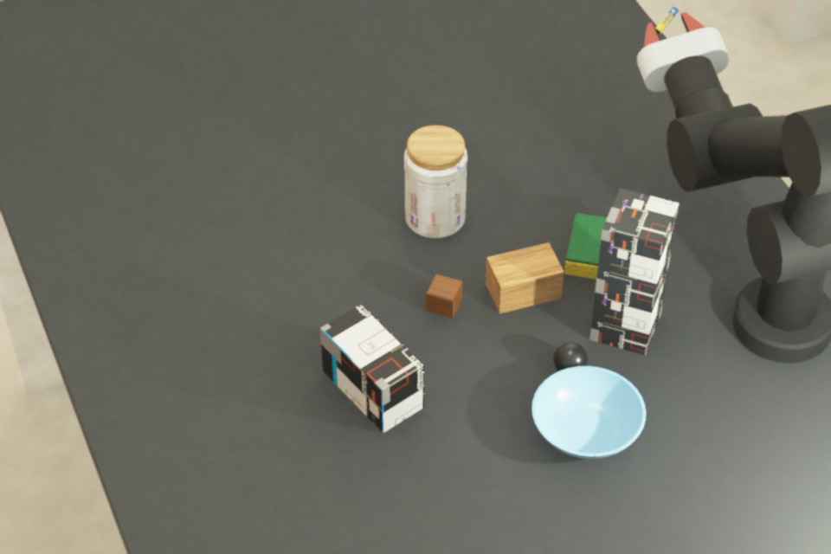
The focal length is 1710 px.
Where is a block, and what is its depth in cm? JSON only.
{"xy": [524, 278], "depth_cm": 217.6}
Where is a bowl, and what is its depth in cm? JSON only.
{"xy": [589, 412], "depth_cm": 209.0}
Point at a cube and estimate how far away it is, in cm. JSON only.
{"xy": [443, 296], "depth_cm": 217.5}
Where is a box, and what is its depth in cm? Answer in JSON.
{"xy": [372, 368], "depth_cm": 203.5}
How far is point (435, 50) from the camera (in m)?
2.555
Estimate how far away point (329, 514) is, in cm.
199.5
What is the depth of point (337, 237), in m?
2.296
